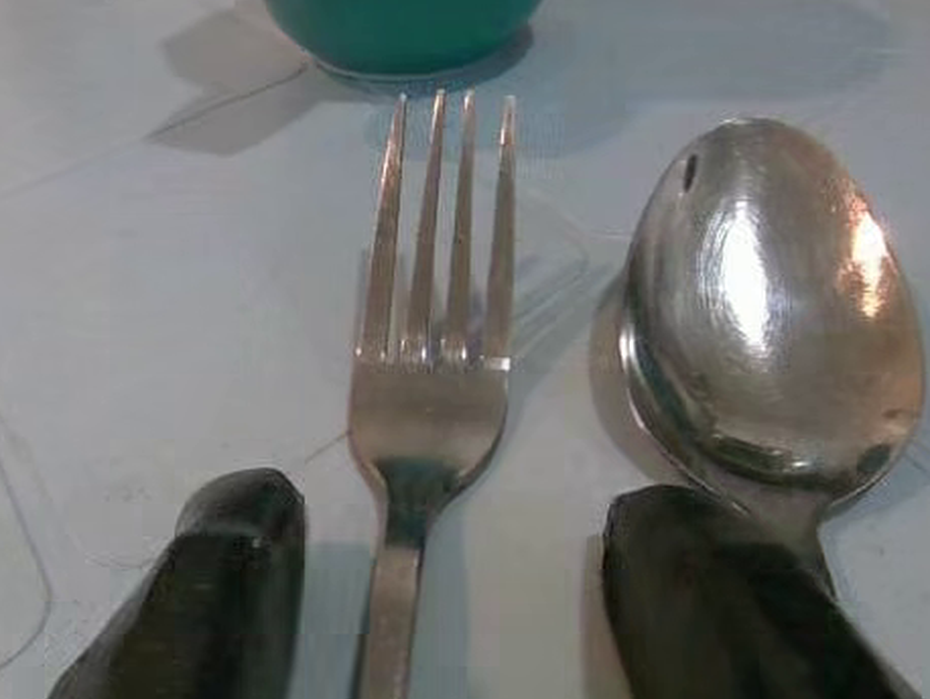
Query: Does the spoon stretch wider than 10cm? Answer yes or no.
Result: no
Query: What is the true 3D distance from the fork to the spoon?
Result: approx. 5.1cm
Query: What's the depth to the fork?
Result: approx. 12.4cm
Query: Guess how far the spoon is from the lens.
Result: approx. 11.1cm
